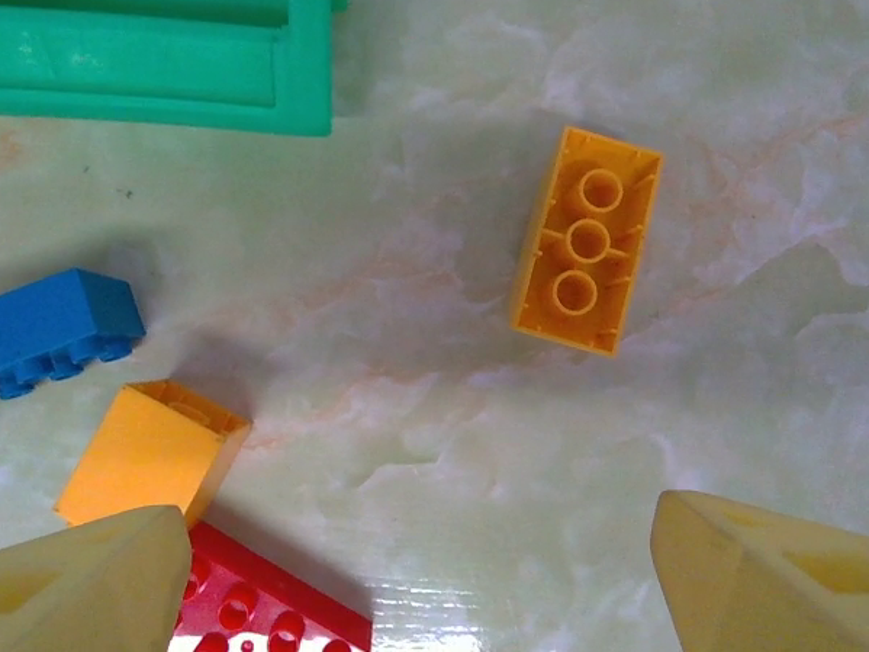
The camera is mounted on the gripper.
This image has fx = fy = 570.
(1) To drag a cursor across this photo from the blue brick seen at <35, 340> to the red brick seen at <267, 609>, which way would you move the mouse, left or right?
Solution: Right
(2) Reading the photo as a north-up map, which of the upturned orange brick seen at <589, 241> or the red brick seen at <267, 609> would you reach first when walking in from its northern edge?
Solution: The upturned orange brick
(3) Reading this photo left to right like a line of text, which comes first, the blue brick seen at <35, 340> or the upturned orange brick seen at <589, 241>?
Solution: The blue brick
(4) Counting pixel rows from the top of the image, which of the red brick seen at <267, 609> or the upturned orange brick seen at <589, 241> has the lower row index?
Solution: The upturned orange brick
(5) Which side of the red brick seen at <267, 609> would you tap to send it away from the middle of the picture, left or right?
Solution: Right
